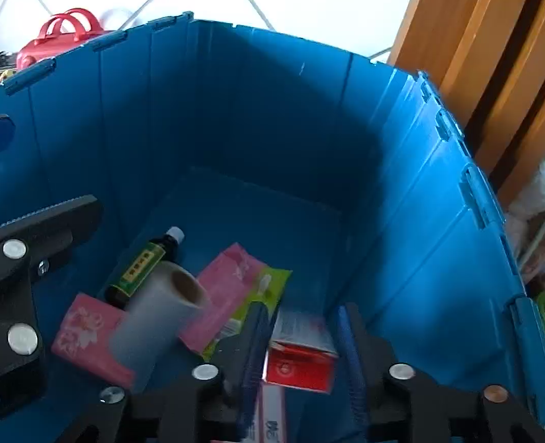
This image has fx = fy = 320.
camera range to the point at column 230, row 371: 7.6 centimeters.
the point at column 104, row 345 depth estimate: 29.1 centimeters.
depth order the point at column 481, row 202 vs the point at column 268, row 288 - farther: The point at column 268, row 288.
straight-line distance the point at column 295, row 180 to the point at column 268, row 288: 23.2 centimeters.
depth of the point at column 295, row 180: 56.5 centimeters.
